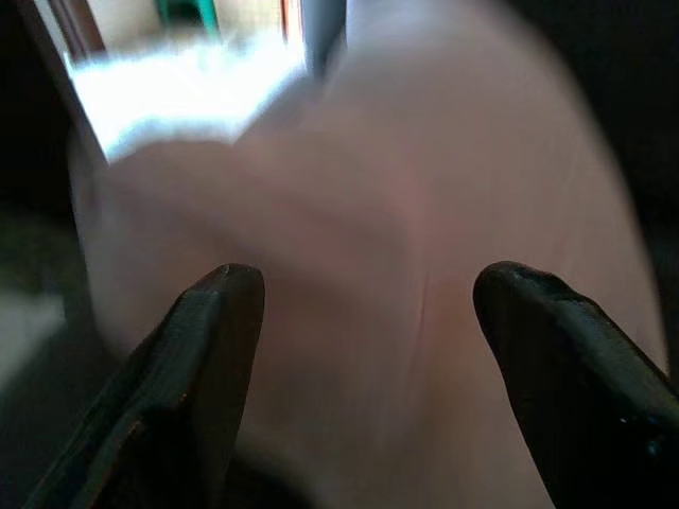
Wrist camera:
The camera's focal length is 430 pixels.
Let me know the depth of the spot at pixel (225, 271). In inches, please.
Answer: Close to 3.8 inches.
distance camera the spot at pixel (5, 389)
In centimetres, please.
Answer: Close to 26.2 centimetres.
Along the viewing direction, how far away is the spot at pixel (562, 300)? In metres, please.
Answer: Estimated at 0.076 metres.
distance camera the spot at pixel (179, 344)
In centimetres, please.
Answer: The camera is 6.5 centimetres from the spot at pixel (179, 344).
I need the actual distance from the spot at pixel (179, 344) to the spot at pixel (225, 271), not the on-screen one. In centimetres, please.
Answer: It comes to 3.4 centimetres.
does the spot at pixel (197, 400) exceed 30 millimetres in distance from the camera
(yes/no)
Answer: Yes
